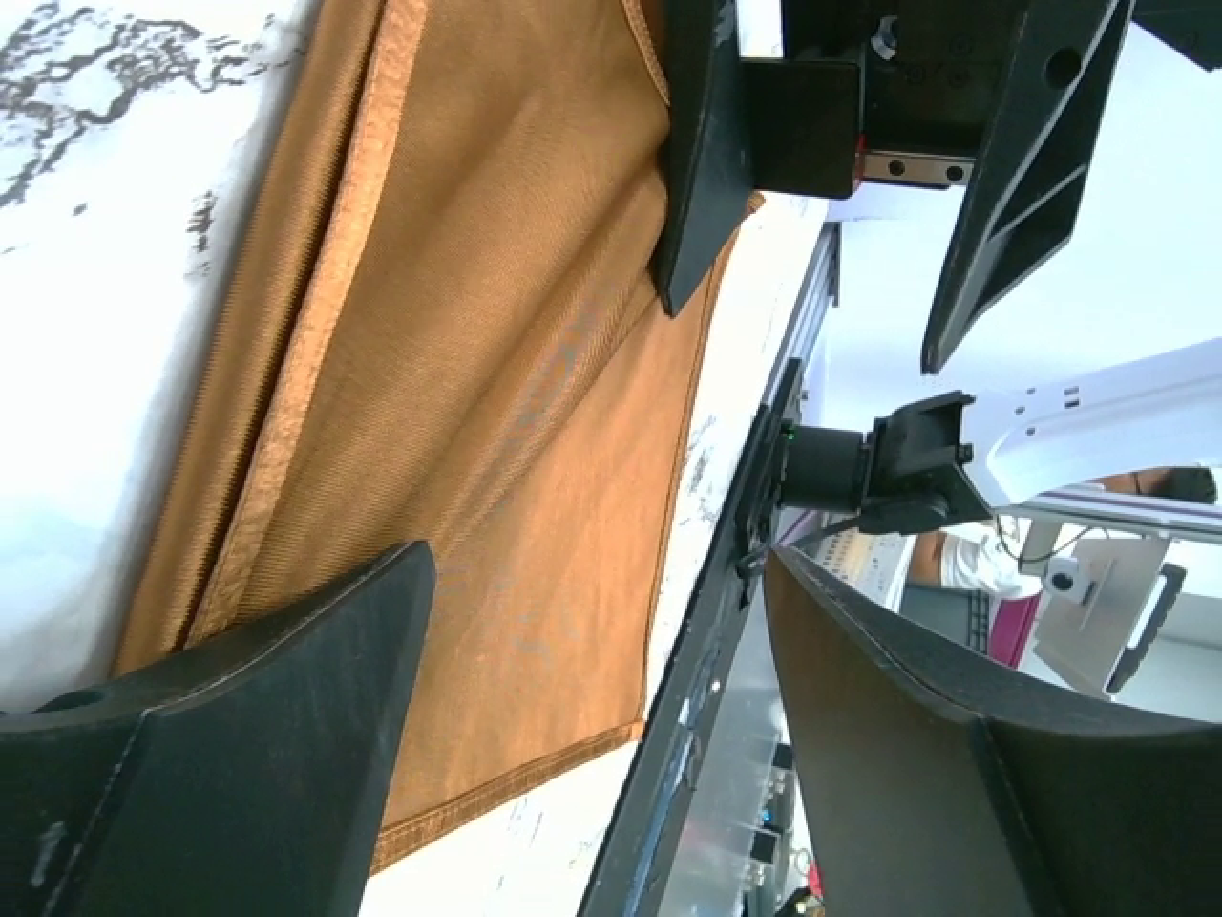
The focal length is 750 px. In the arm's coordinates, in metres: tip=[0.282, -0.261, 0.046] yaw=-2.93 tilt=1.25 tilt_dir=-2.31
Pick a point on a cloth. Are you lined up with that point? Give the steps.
Cloth: pixel (451, 367)
Where the gripper would land, going straight down: (440, 537)
Offset right in the image ≈ 0.006 m
Offset up in the image ≈ 0.037 m
Image right, in the arm's axes = (cos(yaw), sin(yaw)) = (cos(-2.93), sin(-2.93)) = (-0.978, -0.210)
Image up, in the arm's axes = (-sin(yaw), cos(yaw)) = (0.210, -0.978)
Move = offset right × image right + offset up × image up = 0.006 × (-0.978, -0.210) + 0.037 × (0.210, -0.978) = (0.002, -0.037) m
Target = tip + move = (0.282, -0.261) + (0.002, -0.037) = (0.284, -0.298) m
Length of the move = √(0.002² + (-0.037)²) = 0.037 m
Lined up (within 0.02 m)? 0.037 ≥ 0.02, so no
